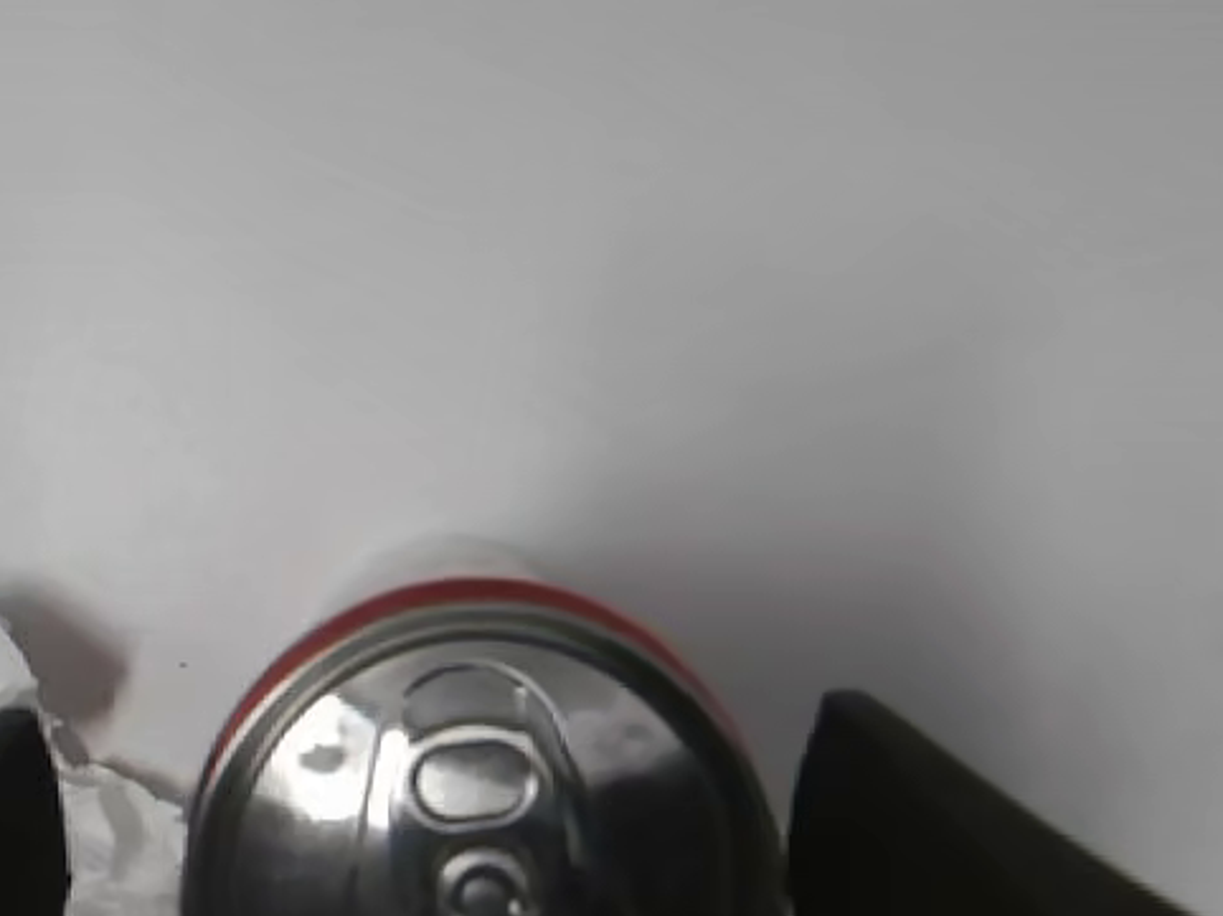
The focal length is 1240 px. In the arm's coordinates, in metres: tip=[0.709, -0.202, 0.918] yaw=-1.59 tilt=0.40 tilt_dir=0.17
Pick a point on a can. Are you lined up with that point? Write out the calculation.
Can: at (485, 914)
Spot straight below the gripper: (437, 806)
Offset right in the picture ≈ 0.005 m
Offset up in the picture ≈ -0.006 m
Picture right, in the arm's axes = (cos(yaw), sin(yaw)) = (cos(-1.59), sin(-1.59)) = (-0.019, -1.000)
Picture up, in the arm's axes = (-sin(yaw), cos(yaw)) = (1.000, -0.019)
Move = offset right * picture right + offset up * picture up = 0.005 * (-0.019, -1.000) + (-0.006) * (1.000, -0.019) = (-0.006, -0.005) m
Target = tip + move = (0.709, -0.202) + (-0.006, -0.005) = (0.703, -0.207) m
Length of the move = sqrt((-0.006)^2 + (-0.005)^2) = 0.008 m
Lined up (within 0.02 m)? 0.008 < 0.02, so yes
